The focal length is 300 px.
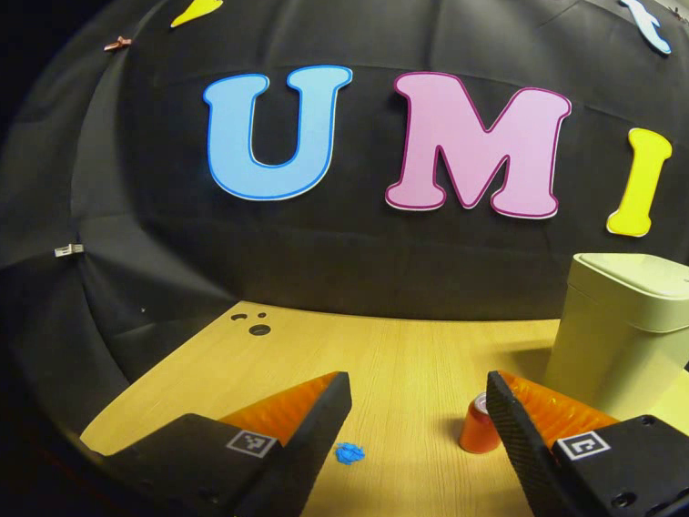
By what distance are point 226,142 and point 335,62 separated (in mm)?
304

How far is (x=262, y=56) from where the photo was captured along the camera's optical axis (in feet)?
1.610

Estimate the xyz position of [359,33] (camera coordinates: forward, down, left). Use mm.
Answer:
(436, -528, 12)

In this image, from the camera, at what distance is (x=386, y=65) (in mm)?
459

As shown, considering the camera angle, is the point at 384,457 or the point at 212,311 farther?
the point at 212,311

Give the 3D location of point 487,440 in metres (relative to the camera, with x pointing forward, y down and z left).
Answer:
(0.281, 0.281, -0.167)

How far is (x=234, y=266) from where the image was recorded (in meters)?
0.717

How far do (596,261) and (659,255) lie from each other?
0.531m

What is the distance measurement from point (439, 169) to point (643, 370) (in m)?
0.525

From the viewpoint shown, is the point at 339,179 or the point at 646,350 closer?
the point at 646,350

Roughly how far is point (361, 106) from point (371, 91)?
1.58 inches

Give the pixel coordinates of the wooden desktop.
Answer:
(398, 368)

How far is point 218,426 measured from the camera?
87mm

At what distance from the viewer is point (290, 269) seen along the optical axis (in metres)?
0.694

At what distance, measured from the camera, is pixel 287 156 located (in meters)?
0.567

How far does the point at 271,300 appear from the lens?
2.467ft

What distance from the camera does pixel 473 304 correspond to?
637mm

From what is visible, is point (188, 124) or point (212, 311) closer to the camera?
point (188, 124)
